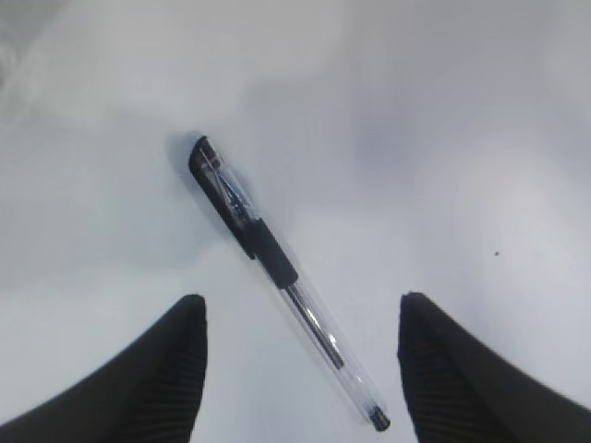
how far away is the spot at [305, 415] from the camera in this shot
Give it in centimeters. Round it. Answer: Around 20 cm.
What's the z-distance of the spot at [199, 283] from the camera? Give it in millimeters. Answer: Around 179 mm.
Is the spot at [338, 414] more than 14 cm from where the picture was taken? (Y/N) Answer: Y.
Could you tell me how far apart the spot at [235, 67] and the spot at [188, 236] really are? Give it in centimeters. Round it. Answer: Around 7 cm.
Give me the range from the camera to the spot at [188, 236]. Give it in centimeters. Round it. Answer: Around 18 cm.
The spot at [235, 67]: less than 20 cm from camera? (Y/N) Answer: Y.
